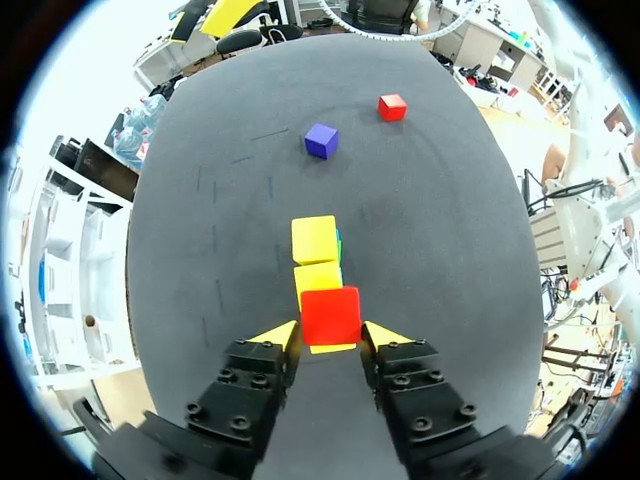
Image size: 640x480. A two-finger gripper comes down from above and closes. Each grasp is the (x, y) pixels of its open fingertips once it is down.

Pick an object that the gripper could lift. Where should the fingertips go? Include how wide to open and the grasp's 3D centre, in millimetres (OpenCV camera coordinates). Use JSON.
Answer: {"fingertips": [[368, 116], [412, 110]], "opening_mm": 77, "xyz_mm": [92, -196, 259]}

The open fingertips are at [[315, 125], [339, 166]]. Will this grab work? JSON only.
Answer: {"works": true}

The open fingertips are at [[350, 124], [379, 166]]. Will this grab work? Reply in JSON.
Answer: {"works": false, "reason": "misses"}

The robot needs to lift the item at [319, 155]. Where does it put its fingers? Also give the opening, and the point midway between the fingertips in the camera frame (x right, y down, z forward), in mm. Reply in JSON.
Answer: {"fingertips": [[294, 144], [343, 160]], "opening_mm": 71, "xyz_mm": [-15, -117, 249]}

